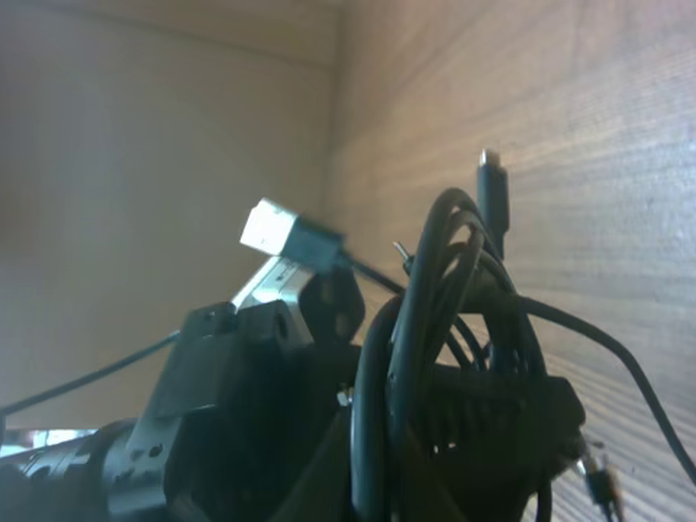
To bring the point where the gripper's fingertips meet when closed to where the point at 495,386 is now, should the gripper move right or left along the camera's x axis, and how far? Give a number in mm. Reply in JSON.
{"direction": "right", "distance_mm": 35}

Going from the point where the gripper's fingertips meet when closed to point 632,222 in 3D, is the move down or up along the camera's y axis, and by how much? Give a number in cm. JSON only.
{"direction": "up", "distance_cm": 5.5}

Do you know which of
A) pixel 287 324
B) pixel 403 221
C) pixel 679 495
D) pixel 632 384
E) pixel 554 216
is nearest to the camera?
pixel 287 324

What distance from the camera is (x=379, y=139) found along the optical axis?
61.2 cm

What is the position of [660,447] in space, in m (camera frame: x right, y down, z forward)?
(0.147, 0.088, 0.212)

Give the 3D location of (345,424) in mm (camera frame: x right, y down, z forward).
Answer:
(0, 28, 82)

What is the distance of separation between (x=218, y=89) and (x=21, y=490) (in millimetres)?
777

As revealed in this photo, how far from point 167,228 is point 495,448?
781 mm

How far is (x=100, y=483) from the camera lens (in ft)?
0.419

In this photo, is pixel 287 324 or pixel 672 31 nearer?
pixel 287 324

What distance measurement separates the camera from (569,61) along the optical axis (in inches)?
11.28

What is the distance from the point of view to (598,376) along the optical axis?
9.85 inches

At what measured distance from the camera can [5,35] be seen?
740 mm

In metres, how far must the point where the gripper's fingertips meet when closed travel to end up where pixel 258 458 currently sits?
0.041

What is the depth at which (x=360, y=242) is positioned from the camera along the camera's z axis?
66.5 centimetres

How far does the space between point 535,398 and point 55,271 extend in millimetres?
838

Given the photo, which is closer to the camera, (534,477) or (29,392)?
(534,477)

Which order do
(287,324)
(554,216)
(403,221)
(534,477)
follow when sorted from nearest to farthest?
1. (534,477)
2. (287,324)
3. (554,216)
4. (403,221)

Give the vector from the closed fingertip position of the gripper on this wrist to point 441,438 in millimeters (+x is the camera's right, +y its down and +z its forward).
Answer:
(19, 10, 23)

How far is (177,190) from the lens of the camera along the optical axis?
31.85 inches

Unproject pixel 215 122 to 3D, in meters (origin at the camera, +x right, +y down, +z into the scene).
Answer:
(-0.226, -0.237, 0.814)

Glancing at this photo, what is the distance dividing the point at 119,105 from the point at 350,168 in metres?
0.393

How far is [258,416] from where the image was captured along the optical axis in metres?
0.126

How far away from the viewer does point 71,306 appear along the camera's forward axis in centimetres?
78.7

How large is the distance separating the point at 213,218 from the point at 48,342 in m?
0.331

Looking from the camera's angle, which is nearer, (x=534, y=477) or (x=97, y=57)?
(x=534, y=477)

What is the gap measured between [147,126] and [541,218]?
69.8cm
